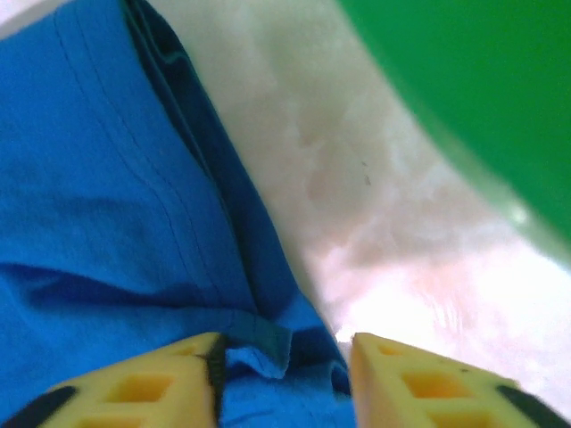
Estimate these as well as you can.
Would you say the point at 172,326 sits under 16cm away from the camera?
yes
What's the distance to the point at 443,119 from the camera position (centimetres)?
It's roughly 10.6cm from the lens.
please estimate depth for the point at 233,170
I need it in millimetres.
109mm or so.
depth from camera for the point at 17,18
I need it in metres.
Roughly 0.104m from the viewpoint.
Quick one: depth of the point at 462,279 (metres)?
Approximately 0.117m.
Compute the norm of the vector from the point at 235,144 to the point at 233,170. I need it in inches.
The distance is about 0.3in.
